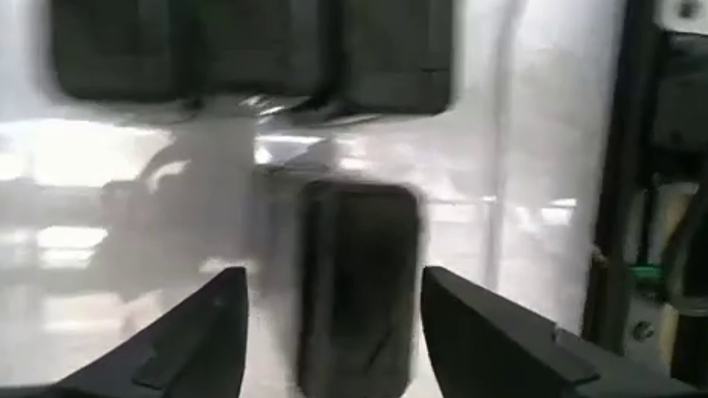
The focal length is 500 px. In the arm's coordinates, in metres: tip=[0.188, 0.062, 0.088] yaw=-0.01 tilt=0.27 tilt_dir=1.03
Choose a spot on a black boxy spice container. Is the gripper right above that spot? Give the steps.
Black boxy spice container: at (358, 285)
Spot straight below the gripper: (332, 279)
Gap right in the image ≈ 0.006 m
Gap up in the image ≈ -0.002 m
Image right, in the arm's axes = (cos(yaw), sin(yaw)) = (cos(-0.01), sin(-0.01)) = (1.000, -0.010)
Image up, in the arm's axes = (-sin(yaw), cos(yaw)) = (0.010, 1.000)
Move = gap right × image right + gap up × image up = 0.006 × (1.000, -0.010) + (-0.002) × (0.010, 1.000) = (0.006, -0.002) m
Target = tip + move = (0.188, 0.062) + (0.006, -0.002) = (0.194, 0.060) m
Length of the move = √(0.006² + (-0.002)²) = 0.006 m
Lined up (within 0.02 m)? 0.006 < 0.02, so yes
